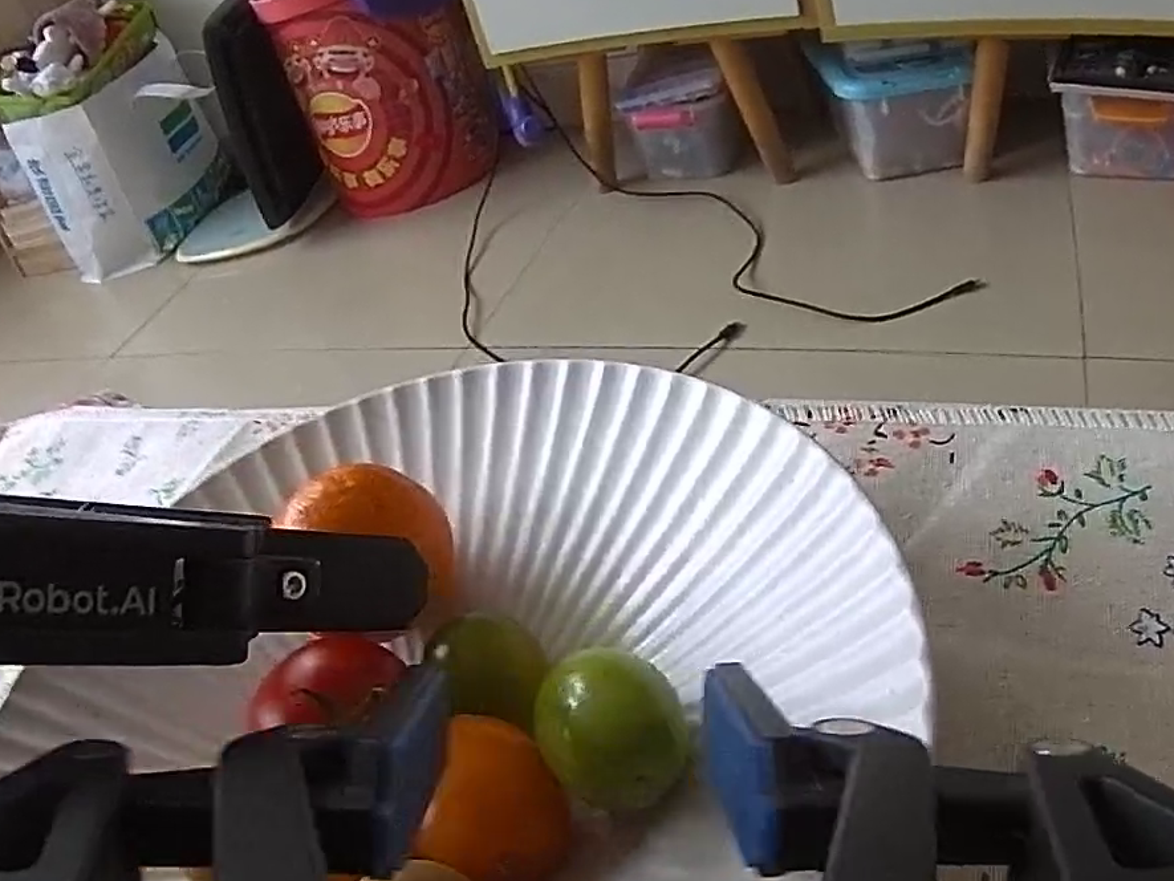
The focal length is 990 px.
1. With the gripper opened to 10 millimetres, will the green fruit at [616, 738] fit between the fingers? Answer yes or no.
No
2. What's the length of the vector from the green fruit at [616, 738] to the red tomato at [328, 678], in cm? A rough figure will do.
6 centimetres or so.
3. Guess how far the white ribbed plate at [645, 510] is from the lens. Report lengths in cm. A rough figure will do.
About 21 centimetres.
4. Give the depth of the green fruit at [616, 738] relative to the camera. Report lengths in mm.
Estimated at 160 millimetres.
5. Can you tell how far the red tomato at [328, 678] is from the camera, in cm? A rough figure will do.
About 19 centimetres.
